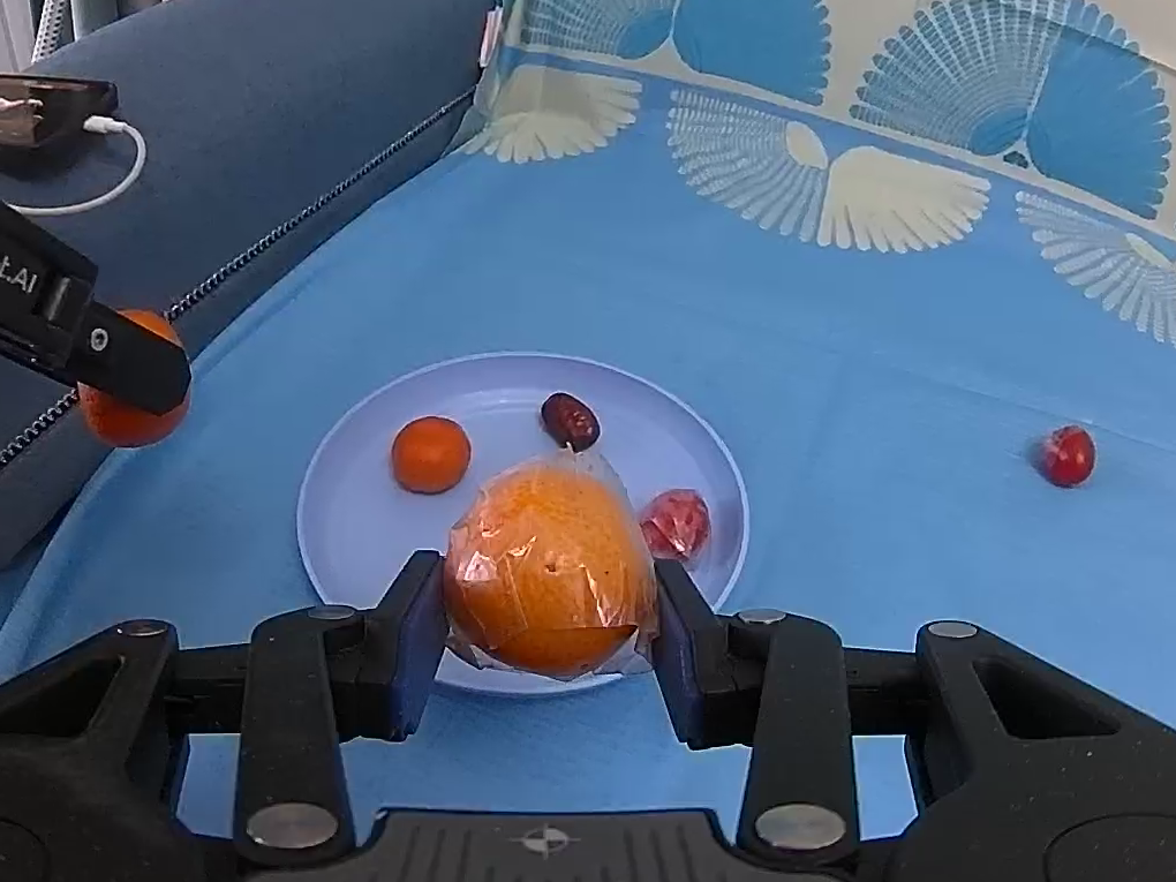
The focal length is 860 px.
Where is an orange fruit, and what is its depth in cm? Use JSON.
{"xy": [430, 457], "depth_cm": 38.8}
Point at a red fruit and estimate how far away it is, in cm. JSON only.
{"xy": [1071, 446], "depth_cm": 39.1}
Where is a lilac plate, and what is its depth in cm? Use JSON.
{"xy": [360, 525], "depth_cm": 37.9}
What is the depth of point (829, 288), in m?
0.532
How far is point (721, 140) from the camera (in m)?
0.665
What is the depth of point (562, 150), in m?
0.674
